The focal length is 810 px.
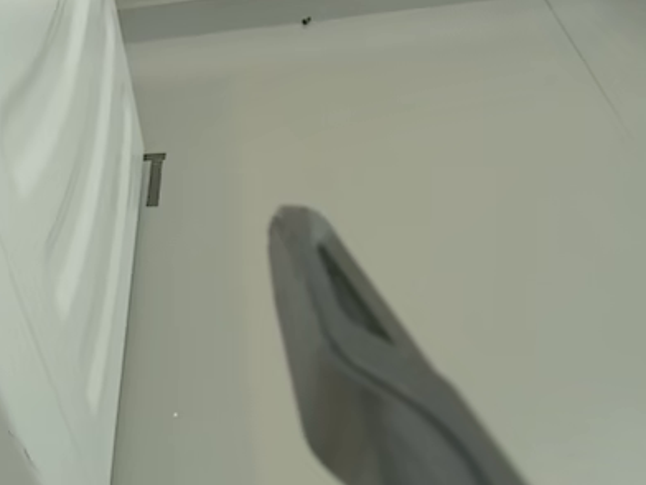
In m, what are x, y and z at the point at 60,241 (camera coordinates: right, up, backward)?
(-0.148, -0.001, -0.454)

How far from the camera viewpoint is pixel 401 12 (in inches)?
39.26

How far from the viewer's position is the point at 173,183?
0.79 meters

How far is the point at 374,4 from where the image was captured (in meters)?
1.01

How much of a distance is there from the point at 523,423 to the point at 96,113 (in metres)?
0.37

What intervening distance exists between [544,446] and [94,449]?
0.30 meters

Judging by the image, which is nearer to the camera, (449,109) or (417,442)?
(417,442)

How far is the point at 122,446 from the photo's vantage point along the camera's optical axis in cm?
59.7

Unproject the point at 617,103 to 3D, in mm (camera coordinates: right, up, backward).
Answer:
(280, 140, -877)

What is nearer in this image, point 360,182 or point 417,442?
point 417,442

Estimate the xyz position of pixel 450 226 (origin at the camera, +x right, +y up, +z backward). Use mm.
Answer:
(106, 16, -762)

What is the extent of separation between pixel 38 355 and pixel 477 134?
0.55 metres

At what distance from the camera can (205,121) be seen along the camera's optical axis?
33.82 inches

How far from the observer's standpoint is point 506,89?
89.5 centimetres

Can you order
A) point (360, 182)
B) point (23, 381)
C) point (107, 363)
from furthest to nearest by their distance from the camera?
point (360, 182), point (107, 363), point (23, 381)

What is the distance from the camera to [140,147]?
77.8cm

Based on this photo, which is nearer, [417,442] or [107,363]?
[417,442]

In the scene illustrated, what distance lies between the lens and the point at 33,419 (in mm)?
393

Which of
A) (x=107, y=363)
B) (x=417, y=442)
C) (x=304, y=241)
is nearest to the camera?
(x=417, y=442)

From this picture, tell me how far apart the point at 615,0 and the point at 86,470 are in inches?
31.82

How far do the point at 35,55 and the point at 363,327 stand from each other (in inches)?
14.68

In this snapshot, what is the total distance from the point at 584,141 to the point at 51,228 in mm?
567

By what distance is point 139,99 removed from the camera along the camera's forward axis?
2.901 ft
